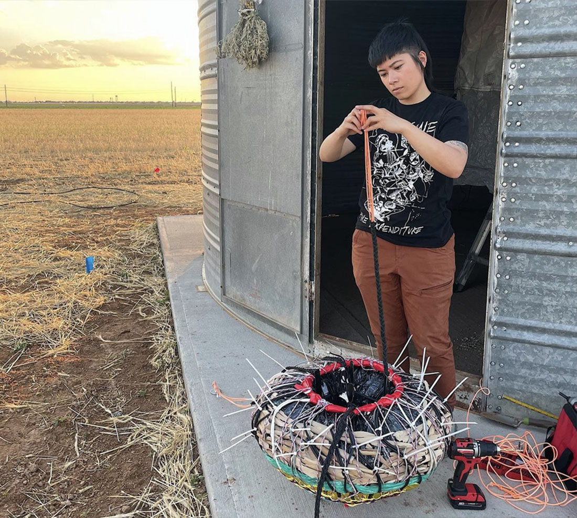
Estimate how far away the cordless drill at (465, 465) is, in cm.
225.8
